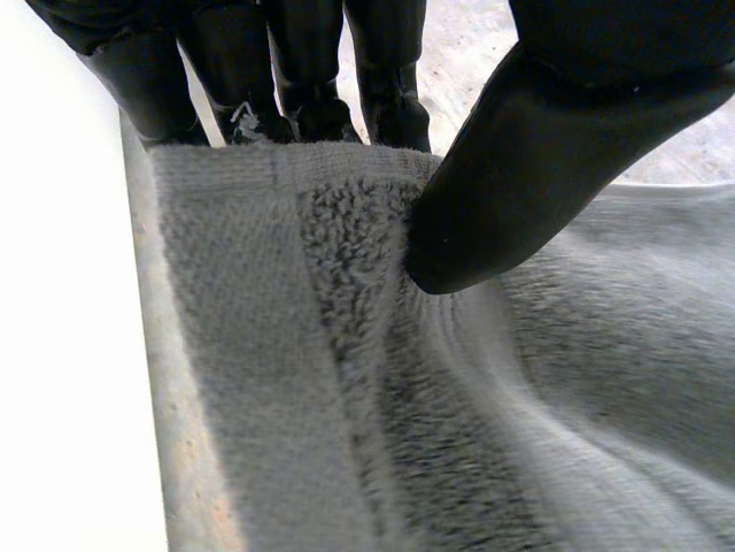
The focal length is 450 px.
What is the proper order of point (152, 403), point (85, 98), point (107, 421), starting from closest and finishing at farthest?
1. point (107, 421)
2. point (152, 403)
3. point (85, 98)

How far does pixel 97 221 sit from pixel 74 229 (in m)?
0.055

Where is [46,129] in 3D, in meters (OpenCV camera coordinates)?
(-0.458, -0.214, 0.635)

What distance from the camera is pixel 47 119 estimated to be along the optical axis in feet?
2.128

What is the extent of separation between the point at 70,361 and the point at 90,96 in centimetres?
53.6

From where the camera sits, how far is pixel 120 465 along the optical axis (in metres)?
0.491

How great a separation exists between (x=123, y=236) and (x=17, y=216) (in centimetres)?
18.7

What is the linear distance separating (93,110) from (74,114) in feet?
0.217

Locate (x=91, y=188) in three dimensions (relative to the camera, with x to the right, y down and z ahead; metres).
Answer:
(-0.419, -0.139, 0.675)

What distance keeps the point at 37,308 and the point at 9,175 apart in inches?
7.14

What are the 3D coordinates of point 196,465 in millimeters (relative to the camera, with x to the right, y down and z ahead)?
(-207, 223, 539)

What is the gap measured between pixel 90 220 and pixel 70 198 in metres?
0.038

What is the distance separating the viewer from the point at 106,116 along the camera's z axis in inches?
31.85

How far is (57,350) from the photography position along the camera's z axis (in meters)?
0.477

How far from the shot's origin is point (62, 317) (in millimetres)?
504

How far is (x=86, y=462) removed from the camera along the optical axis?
1.482ft

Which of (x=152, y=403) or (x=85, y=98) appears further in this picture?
(x=85, y=98)

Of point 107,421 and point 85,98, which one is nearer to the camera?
point 107,421

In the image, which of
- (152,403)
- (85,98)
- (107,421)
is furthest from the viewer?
(85,98)

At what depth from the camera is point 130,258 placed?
688 millimetres

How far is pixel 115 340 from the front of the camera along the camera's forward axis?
22.43 inches

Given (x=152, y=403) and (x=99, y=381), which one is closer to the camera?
(x=99, y=381)

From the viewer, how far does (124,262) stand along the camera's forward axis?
2.189 ft
